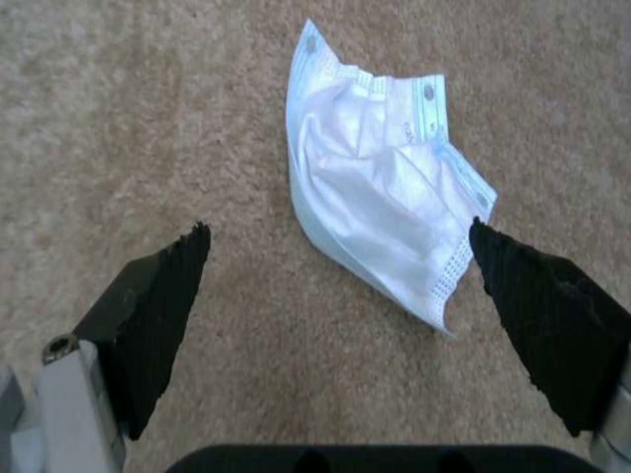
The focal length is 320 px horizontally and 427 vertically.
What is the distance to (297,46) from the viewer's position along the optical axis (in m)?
0.171

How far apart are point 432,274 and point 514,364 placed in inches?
2.20

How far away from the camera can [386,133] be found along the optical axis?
164 mm

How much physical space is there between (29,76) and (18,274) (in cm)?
7.3

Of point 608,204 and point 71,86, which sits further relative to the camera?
point 608,204

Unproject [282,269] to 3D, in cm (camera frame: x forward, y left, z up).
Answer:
(14.6, 1.6, -1.1)

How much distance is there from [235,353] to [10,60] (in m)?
0.148

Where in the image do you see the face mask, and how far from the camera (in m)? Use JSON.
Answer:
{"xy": [384, 204], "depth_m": 0.144}

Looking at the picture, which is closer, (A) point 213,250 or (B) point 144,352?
(B) point 144,352

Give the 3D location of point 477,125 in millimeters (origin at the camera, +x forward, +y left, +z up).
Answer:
(195, -98, 51)

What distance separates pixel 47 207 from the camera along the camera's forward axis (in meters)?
0.134

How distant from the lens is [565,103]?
21.6 centimetres

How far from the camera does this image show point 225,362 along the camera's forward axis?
13.1 centimetres

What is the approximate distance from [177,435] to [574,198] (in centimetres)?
23.5

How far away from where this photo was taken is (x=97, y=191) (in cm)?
14.0

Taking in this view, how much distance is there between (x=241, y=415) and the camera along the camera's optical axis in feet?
0.415

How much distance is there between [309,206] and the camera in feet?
0.476
